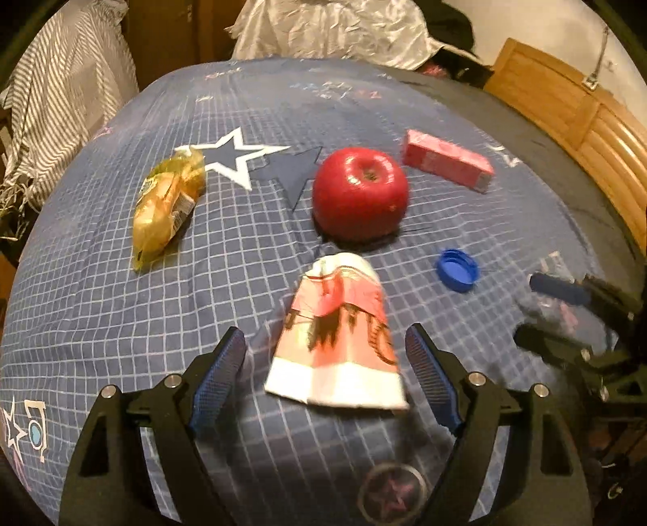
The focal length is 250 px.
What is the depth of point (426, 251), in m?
0.192
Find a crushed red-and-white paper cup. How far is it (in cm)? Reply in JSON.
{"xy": [340, 335], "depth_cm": 10.7}
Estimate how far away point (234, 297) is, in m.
0.145
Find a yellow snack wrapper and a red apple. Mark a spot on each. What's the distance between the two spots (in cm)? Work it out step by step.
Yellow snack wrapper: pixel (167, 208), depth ≈ 14.7 cm
Red apple: pixel (359, 198), depth ≈ 15.9 cm
Difference across the image ≈ 13.5 cm
Depth difference = 15.9 - 14.7 = 1.2 cm
Total distance = √(difference across the image² + depth difference²) = √(13.5² + 1.2²) = 13.6 cm
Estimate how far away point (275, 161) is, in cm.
24.0
